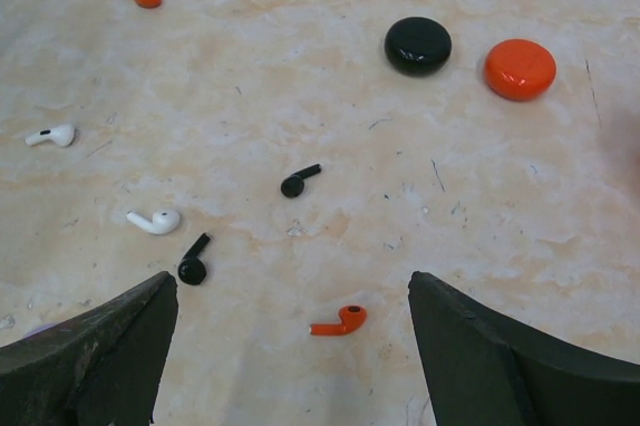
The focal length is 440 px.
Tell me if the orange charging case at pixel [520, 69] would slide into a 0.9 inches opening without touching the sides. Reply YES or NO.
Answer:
NO
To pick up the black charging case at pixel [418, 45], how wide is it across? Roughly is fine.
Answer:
2 inches
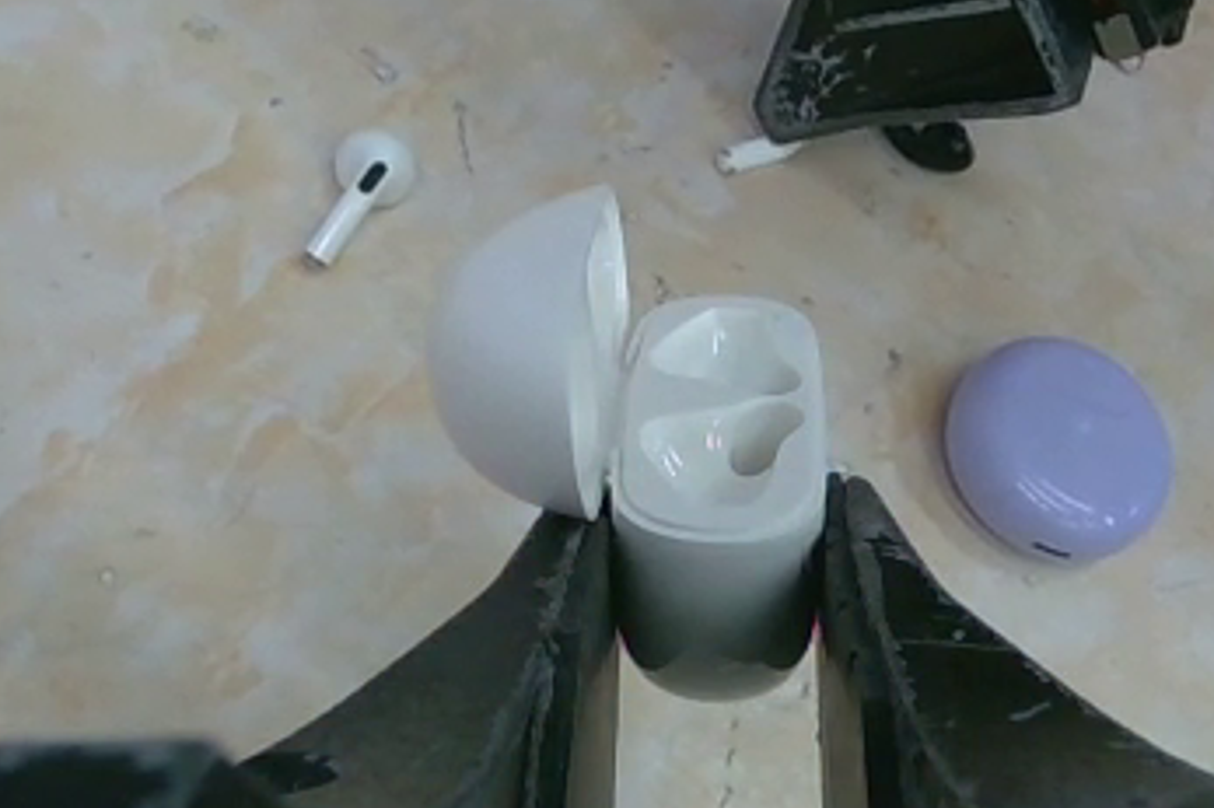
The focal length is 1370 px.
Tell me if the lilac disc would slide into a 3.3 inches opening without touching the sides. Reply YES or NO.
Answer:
YES
